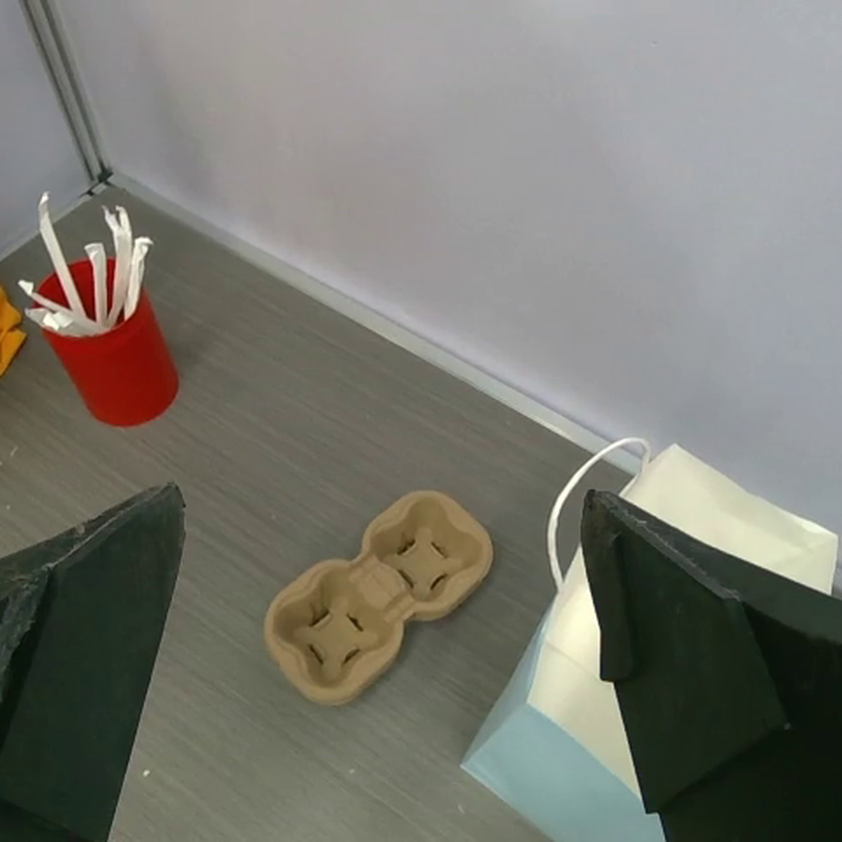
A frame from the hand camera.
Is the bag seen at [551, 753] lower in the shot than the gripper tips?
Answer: Yes
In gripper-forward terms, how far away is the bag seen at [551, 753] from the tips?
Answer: 0.024 m
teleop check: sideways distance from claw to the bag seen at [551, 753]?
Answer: Right: 0.095 m
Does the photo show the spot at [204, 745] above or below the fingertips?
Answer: Below
